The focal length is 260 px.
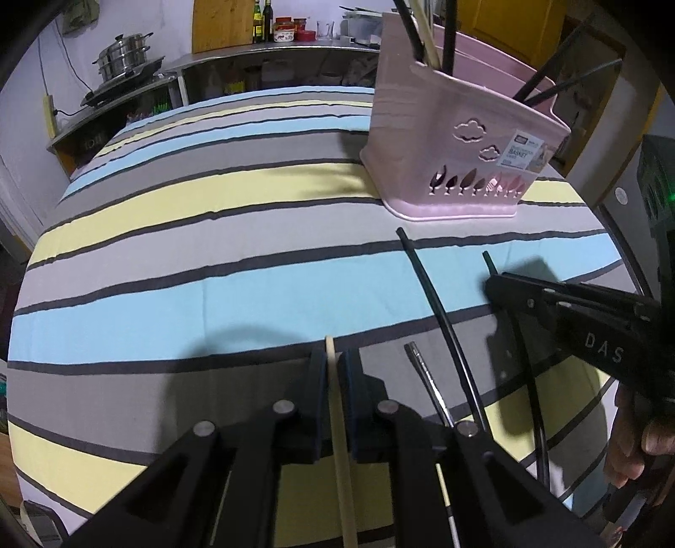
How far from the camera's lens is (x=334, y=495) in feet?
0.29

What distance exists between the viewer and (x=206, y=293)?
13.2 centimetres

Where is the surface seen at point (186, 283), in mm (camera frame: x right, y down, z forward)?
(-86, -3, 134)

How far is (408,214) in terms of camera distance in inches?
6.83

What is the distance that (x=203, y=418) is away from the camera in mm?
100

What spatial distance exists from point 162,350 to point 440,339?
0.488ft

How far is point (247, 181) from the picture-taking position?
0.18 metres

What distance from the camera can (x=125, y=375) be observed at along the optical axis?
10.3 cm

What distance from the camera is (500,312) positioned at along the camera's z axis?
0.14 m

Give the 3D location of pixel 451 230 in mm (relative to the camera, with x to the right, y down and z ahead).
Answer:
(84, -42, 169)

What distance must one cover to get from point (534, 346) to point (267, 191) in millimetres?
215

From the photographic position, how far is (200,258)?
142 millimetres

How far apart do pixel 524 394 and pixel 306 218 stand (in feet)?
0.58

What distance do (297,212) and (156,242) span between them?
101 millimetres

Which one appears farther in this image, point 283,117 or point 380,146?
point 283,117

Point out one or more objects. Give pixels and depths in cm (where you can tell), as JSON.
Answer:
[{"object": "metal chopstick", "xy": [426, 380], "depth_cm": 11.7}, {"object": "wooden chopstick", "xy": [341, 443], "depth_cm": 10.1}, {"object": "steel pot", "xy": [122, 55]}]

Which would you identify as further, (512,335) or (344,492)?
(512,335)

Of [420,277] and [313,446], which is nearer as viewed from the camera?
[313,446]
